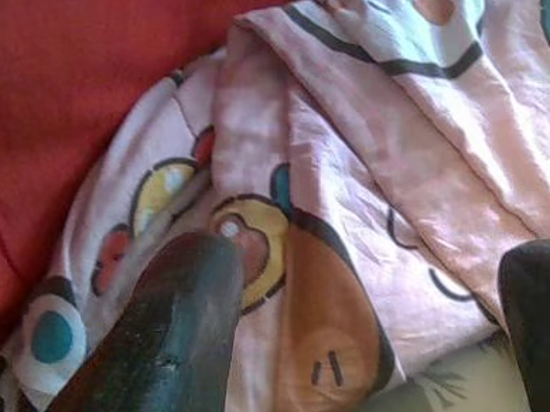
In camera coordinates, pixel (166, 106) has a depth of 38.3 cm.
In camera coordinates, pixel (530, 215) has a depth of 32.5 cm.
In camera coordinates, pixel (126, 181) has a depth of 35.1 cm.
In camera coordinates, pixel (151, 180) has a depth of 35.5 cm.
In camera coordinates, pixel (82, 271) has a depth of 33.2 cm.
In camera coordinates, pixel (86, 121) has a depth of 33.7 cm.
From the lens, pixel (480, 288) is about 31.3 cm away.
